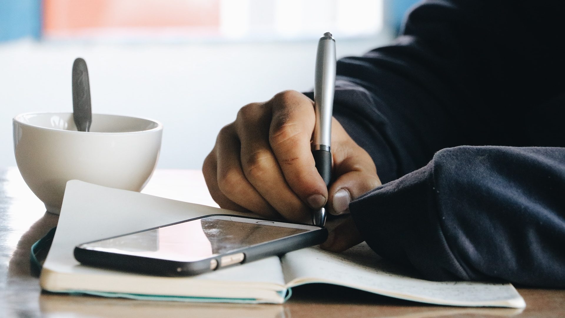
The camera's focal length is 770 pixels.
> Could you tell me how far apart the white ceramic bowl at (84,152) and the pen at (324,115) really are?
0.172 metres.
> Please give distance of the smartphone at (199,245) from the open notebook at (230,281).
0.040 metres.
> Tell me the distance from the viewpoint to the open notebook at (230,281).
0.386 metres.
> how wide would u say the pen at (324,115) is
0.011 metres.
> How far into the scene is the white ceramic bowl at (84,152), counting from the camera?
0.542 metres.
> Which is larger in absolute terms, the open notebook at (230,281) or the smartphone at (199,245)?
The open notebook.
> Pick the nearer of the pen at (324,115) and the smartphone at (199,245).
The smartphone.
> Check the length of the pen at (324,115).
0.140 metres.
